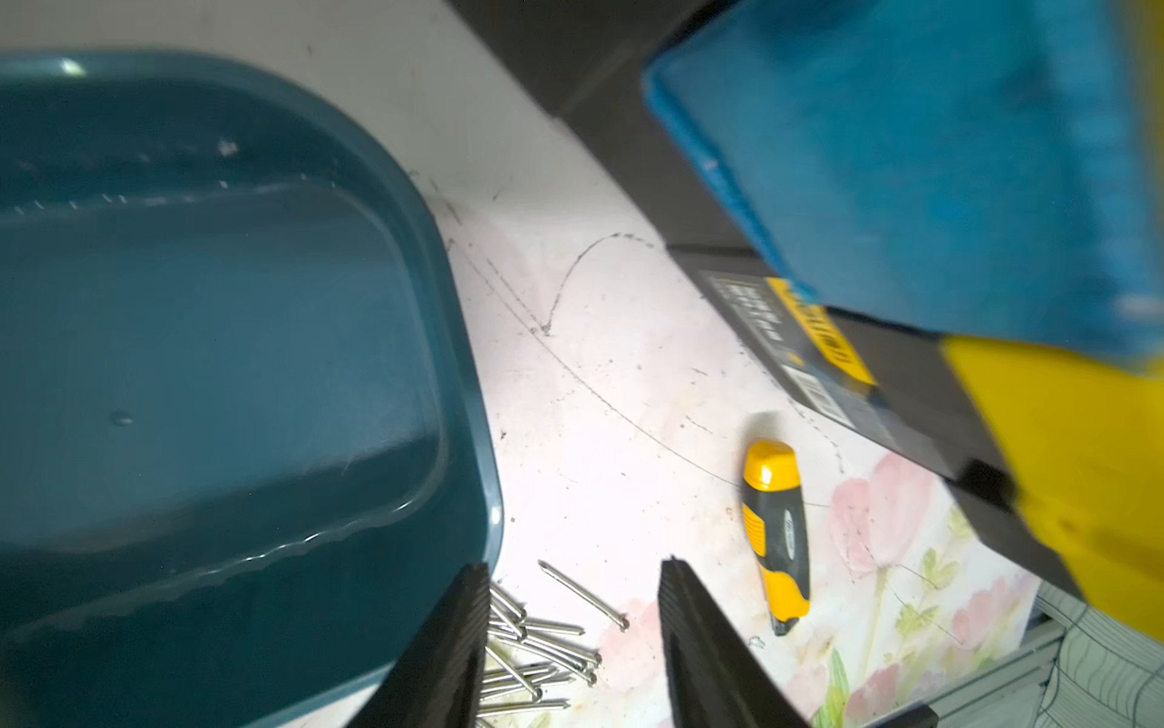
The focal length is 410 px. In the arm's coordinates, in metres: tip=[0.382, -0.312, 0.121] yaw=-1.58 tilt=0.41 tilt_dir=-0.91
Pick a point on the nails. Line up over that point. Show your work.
Nails: at (542, 653)
Going straight down, the gripper lands at: (502, 420)
Error right in the image ≈ 0.018 m
Error up in the image ≈ -0.135 m
Image right, in the arm's axes = (cos(yaw), sin(yaw)) = (cos(-1.58), sin(-1.58)) = (-0.009, -1.000)
Image up, in the arm's axes = (-sin(yaw), cos(yaw)) = (1.000, -0.009)
Move = error right × image right + error up × image up = 0.018 × (-0.009, -1.000) + (-0.135) × (1.000, -0.009) = (-0.135, -0.017) m
New position = tip + move = (0.382, -0.312) + (-0.135, -0.017) = (0.247, -0.329) m
Distance to move = √((-0.135)² + (-0.017)²) = 0.136 m
Lined up before the move (within 0.02 m)? 0.136 ≥ 0.02, so no
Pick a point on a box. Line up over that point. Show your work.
Box: at (220, 378)
Going straight down, the gripper lands at: (502, 420)
Error right in the image ≈ -0.103 m
Error up in the image ≈ 0.030 m
Image right, in the arm's axes = (cos(yaw), sin(yaw)) = (cos(-1.58), sin(-1.58)) = (-0.009, -1.000)
Image up, in the arm's axes = (-sin(yaw), cos(yaw)) = (1.000, -0.009)
Move = error right × image right + error up × image up = -0.103 × (-0.009, -1.000) + 0.030 × (1.000, -0.009) = (0.031, 0.103) m
New position = tip + move = (0.382, -0.312) + (0.031, 0.103) = (0.413, -0.209) m
Distance to move = √(0.031² + 0.103²) = 0.108 m
Lined up before the move (within 0.02 m)? 0.108 ≥ 0.02, so no
